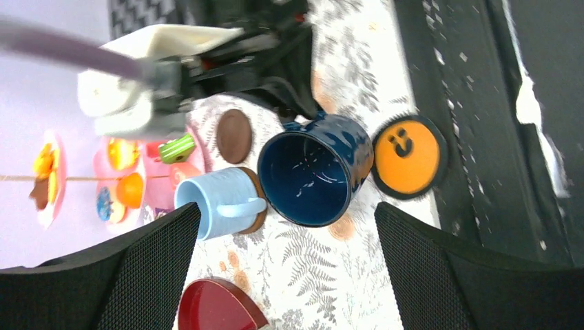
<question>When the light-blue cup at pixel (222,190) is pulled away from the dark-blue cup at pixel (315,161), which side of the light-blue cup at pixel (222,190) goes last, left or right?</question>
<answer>right</answer>
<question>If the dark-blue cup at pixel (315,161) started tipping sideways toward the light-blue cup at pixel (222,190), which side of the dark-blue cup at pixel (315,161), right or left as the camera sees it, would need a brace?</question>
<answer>left</answer>
